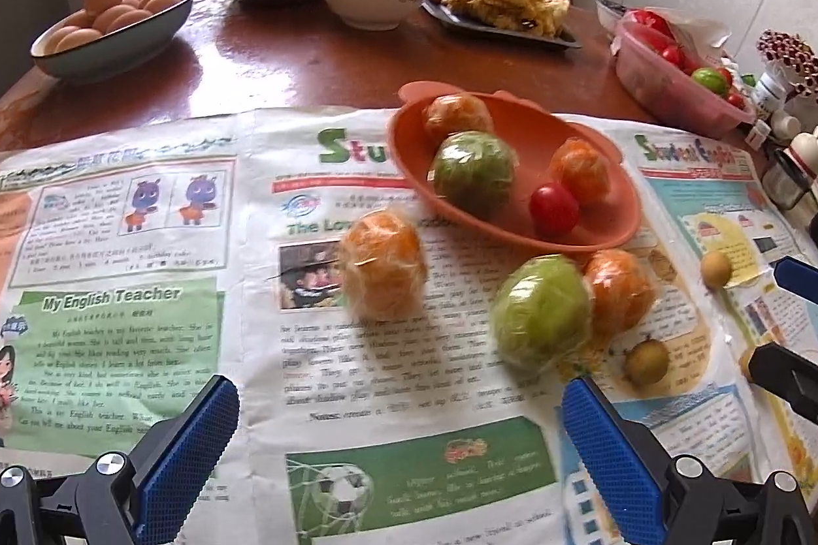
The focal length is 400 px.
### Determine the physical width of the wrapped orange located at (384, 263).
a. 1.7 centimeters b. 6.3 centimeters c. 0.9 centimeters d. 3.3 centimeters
d

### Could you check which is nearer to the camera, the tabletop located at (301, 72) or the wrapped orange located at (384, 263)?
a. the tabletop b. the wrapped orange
b

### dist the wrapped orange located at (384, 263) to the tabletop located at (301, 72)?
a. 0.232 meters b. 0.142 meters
a

